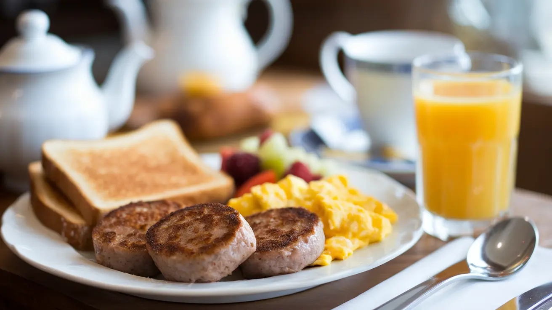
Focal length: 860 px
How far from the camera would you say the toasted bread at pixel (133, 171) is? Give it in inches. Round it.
22
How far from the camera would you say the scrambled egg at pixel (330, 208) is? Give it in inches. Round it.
18
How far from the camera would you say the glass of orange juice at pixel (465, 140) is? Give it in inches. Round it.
20
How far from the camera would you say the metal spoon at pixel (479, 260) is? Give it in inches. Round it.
18
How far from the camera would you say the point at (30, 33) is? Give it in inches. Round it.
23
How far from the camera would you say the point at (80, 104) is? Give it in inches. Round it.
23
